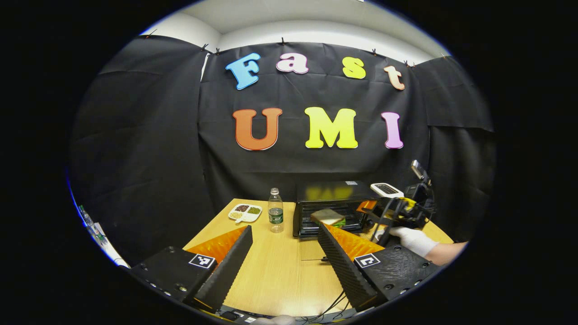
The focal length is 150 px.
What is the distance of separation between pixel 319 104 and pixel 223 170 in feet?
2.47

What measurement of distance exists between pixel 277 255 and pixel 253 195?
21.27 inches

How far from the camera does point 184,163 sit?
65.8 cm

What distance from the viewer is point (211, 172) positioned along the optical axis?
0.85m

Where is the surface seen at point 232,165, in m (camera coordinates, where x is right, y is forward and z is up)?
(-0.342, 0.845, 0.006)

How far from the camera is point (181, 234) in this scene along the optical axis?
22.78 inches

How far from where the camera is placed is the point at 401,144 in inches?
30.55

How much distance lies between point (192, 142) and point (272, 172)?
528 mm

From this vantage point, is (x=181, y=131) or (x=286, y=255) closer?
(x=286, y=255)

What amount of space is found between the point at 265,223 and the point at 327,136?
0.63 metres

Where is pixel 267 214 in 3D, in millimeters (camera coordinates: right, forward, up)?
(-97, 657, -265)

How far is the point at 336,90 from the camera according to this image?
754mm

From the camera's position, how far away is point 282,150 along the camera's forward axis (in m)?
0.83

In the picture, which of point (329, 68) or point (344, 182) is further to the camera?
point (329, 68)

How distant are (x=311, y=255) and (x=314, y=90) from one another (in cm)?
94.2

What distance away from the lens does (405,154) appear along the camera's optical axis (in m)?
0.78

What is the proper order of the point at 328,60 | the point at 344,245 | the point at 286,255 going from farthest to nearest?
the point at 328,60
the point at 286,255
the point at 344,245

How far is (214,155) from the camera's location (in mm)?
821

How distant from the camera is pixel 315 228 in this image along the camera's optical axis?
49.0 cm

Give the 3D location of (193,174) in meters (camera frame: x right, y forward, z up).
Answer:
(-0.556, 0.720, -0.058)

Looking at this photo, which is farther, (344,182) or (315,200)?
(344,182)

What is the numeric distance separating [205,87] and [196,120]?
0.28m

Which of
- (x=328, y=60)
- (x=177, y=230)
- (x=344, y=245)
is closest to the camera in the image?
(x=344, y=245)
